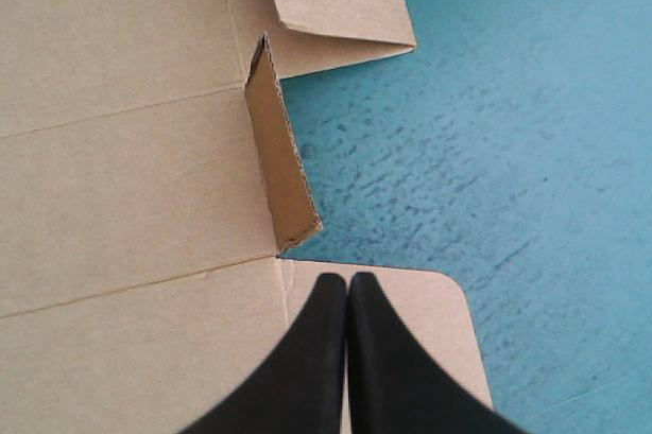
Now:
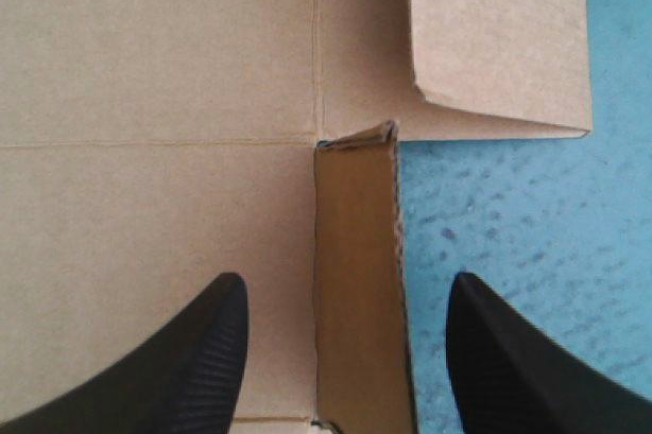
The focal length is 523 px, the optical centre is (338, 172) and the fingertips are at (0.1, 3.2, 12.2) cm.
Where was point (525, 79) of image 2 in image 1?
[355, 15]
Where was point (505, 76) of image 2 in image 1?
[340, 14]
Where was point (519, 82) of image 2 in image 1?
[351, 17]
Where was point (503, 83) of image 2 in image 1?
[340, 18]
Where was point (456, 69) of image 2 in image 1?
[305, 11]
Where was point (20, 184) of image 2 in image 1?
[56, 149]
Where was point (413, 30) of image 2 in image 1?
out of view
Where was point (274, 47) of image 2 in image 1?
[204, 32]
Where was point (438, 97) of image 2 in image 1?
[296, 26]
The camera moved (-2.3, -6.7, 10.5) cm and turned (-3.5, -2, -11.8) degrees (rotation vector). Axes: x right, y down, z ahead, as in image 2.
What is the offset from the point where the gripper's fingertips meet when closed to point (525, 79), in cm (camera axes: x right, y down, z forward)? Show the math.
Match in image 1: (355, 15)
Lens distortion: small
Corrected for the turn = (355, 15) rotated by (3.5, 2, 11.8) degrees = (410, -12)
Disparity in x = 410 - 525 = -115 px
Pixels from centre = 410 - 338 = 72 px
Depth = (focal length · move right - pixels from centre · move ahead) / disparity = (523 · (-2.3) - 72 · 10.5) / (-115) = (-1202.9 - 756) / (-115) = -1958.9 / (-115) = 17.0 cm
Right of the camera = (x - centre x) · depth / focal length = (525 - 338) · 17.0 / 523 = 6.1 cm
Down from the camera = (y - centre y) · depth / focal length = (79 - 172) · 17.0 / 523 = -3.0 cm
Offset = (right, down, depth) - fingertips = (6.1, -3.0, 17.0) - (0.1, 3.2, 12.2) = (6.0, -6.2, 4.8) cm
Between the fingers? no
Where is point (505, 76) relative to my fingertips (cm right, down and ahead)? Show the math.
Match in image 1: (340, 14)
Lens distortion: small
Corrected for the turn = (340, 14) rotated by (3.5, 2, 11.8) degrees = (395, -16)
Disparity in x = 395 - 505 = -110 px
Pixels from centre = 395 - 338 = 57 px
Depth = (focal length · move right - pixels from centre · move ahead) / disparity = (523 · (-2.3) - 57 · 10.5) / (-110) = (-1202.9 - 598.5) / (-110) = -1801.4 / (-110) = 16.4 cm
Right of the camera = (x - centre x) · depth / focal length = (505 - 338) · 16.4 / 523 = 5.2 cm
Down from the camera = (y - centre y) · depth / focal length = (76 - 172) · 16.4 / 523 = -3.0 cm
Offset = (right, down, depth) - fingertips = (5.2, -3.0, 16.4) - (0.1, 3.2, 12.2) = (5.1, -6.2, 4.2) cm
Between the fingers? no
